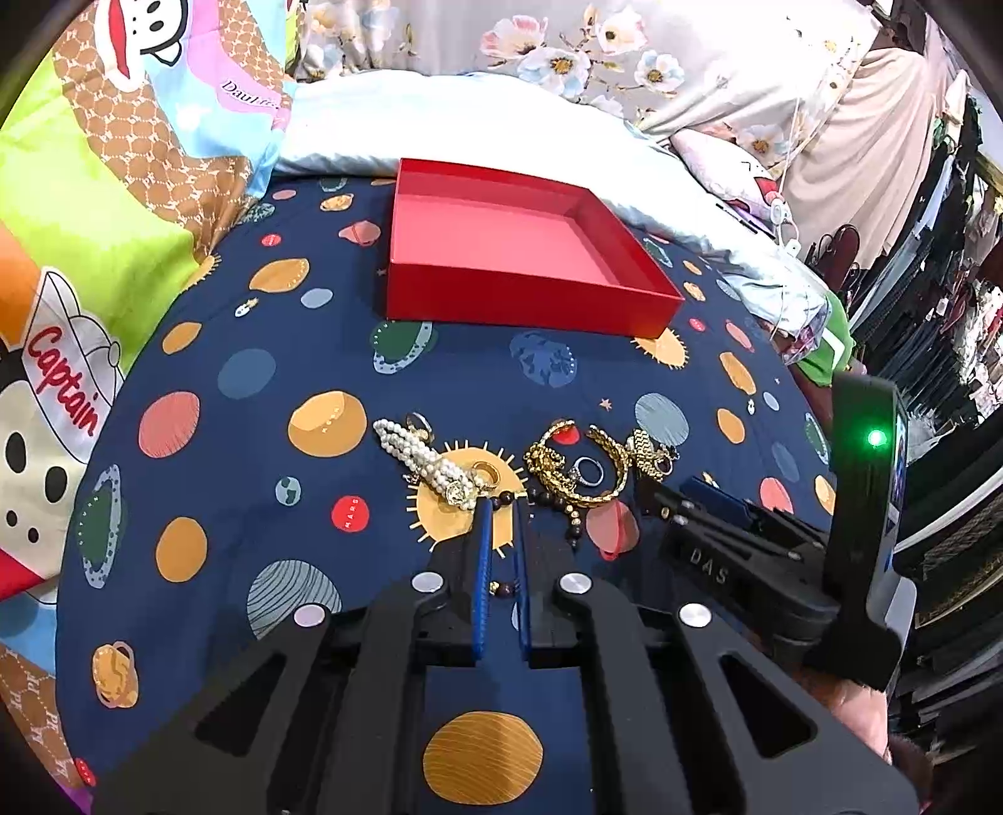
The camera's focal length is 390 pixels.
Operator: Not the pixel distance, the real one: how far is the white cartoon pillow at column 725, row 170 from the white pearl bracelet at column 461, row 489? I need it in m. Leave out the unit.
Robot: 1.217
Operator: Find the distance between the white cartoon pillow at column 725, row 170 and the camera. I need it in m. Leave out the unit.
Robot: 0.852
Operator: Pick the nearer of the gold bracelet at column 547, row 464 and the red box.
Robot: gold bracelet
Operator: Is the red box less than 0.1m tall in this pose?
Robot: Yes
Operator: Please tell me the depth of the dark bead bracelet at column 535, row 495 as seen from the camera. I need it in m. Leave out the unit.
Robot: 0.212
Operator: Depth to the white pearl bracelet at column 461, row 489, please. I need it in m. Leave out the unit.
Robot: 0.192
